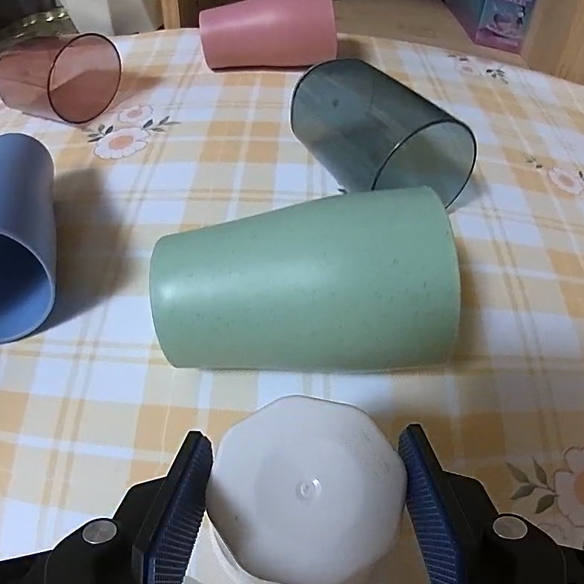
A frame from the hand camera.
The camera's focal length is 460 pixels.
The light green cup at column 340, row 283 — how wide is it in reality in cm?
6.1

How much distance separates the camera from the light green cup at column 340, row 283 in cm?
14.7

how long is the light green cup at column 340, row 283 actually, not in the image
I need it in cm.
10.4

